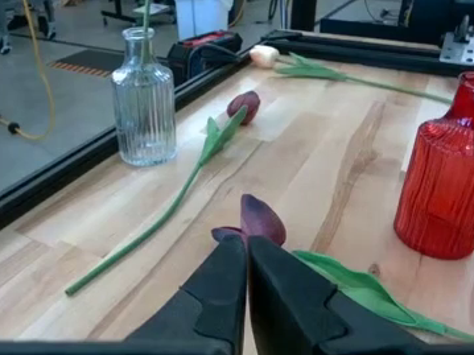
From the middle of the image, which direction, right or left, should a sideways sweep go so that it meets the red vase on its way to the border?
Right
Measured horizontally, which side edge of the photo is a shorter distance from the red vase: right or left?
Right
